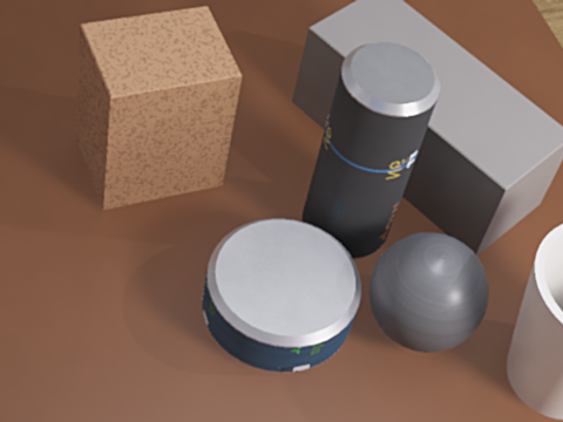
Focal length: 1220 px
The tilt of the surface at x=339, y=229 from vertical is 0 degrees.
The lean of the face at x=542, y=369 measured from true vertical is 8 degrees.
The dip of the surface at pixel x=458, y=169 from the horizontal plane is 90 degrees.
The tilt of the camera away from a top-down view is 39 degrees.
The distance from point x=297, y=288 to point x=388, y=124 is 4.1 inches.
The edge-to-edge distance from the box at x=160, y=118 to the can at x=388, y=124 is 2.0 inches.
